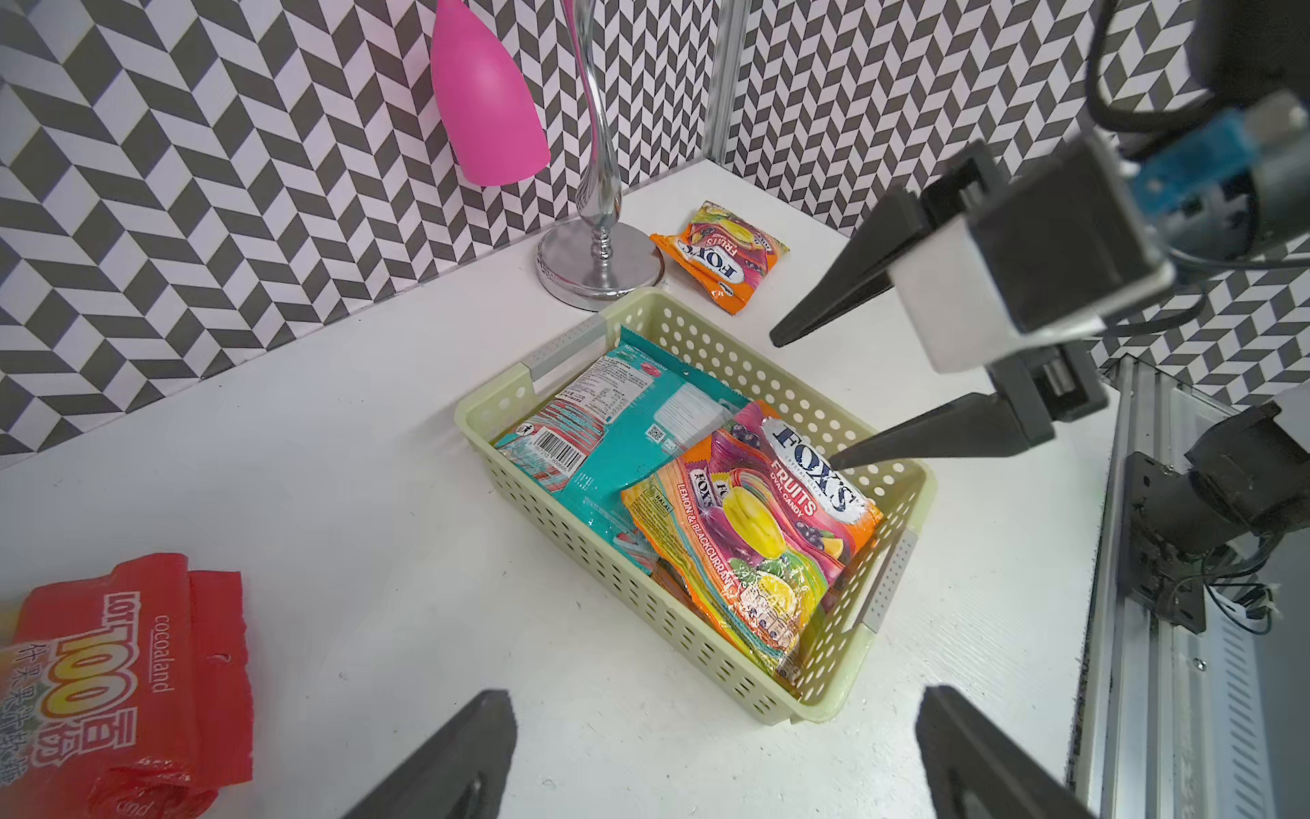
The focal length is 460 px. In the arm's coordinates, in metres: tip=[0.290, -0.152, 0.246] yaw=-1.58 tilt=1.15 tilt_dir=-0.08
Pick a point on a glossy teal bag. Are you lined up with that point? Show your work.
Glossy teal bag: pixel (625, 439)
Spot straight below the gripper: (636, 784)
Gap right in the picture ≈ -0.024 m
Gap up in the picture ≈ 0.194 m
Picture right, in the arm's axes = (cos(yaw), sin(yaw)) = (cos(-1.58), sin(-1.58)) = (-0.009, -1.000)
Picture up, in the arm's axes = (-sin(yaw), cos(yaw)) = (1.000, -0.009)
Move = gap right × picture right + gap up × picture up = -0.024 × (-0.009, -1.000) + 0.194 × (1.000, -0.009) = (0.194, 0.022) m
Goal = tip + move = (0.290, -0.152) + (0.194, 0.022) = (0.484, -0.130) m
Distance to move = √(0.194² + 0.022²) = 0.195 m
Lined up (within 0.02 m)? 0.195 ≥ 0.02, so no
